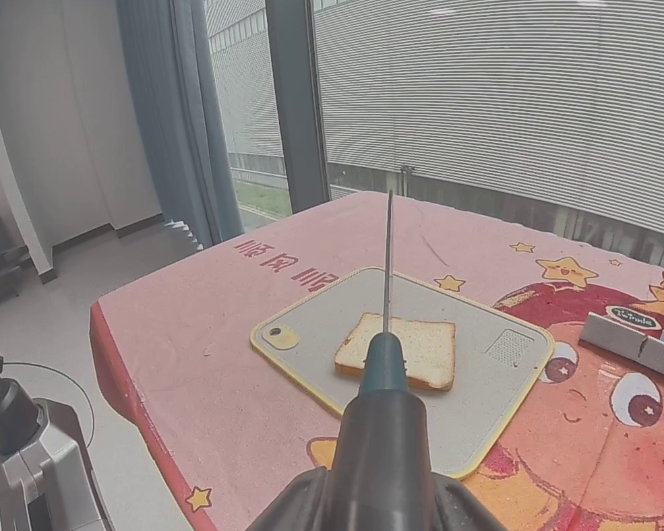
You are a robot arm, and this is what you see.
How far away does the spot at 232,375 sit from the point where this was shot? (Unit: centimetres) 31.0 centimetres
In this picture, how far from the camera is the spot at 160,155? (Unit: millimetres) 2422 millimetres
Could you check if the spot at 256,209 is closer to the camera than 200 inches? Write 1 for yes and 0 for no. 1
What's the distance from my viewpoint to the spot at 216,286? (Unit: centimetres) 46.5 centimetres
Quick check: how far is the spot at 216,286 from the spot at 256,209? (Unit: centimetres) 179.8 centimetres
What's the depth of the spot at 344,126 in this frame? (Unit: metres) 1.377 metres
